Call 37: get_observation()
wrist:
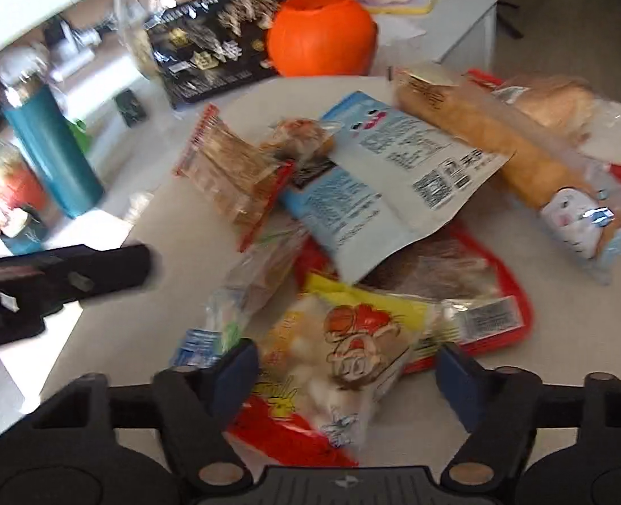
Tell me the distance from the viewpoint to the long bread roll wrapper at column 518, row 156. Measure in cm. 17.4
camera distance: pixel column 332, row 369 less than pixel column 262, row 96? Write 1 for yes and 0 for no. 1
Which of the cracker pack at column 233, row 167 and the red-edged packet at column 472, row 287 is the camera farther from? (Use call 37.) cracker pack
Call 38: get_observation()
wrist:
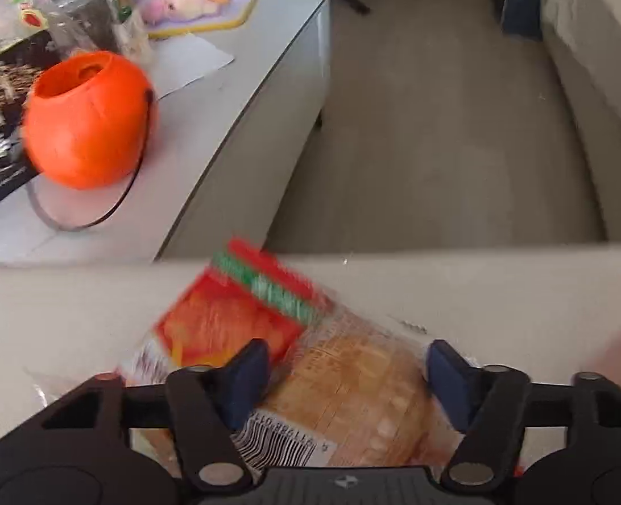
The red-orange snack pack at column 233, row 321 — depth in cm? 18.0
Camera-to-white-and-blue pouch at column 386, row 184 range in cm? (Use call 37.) 18.4
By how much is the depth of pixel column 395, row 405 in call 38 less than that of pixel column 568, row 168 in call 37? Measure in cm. 4.9
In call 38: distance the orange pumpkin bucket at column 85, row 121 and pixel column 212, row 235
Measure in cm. 20.0
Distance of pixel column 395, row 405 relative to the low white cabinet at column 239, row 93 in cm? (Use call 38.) 48.2
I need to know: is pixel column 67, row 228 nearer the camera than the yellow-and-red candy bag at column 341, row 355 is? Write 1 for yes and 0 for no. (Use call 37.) 0
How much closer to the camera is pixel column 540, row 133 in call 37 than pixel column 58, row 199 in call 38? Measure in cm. 24.3
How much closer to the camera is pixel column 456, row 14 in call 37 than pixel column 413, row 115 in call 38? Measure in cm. 34.4
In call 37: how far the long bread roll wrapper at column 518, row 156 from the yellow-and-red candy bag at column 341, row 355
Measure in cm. 11.9
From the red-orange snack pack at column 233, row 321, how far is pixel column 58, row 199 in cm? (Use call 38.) 35.8
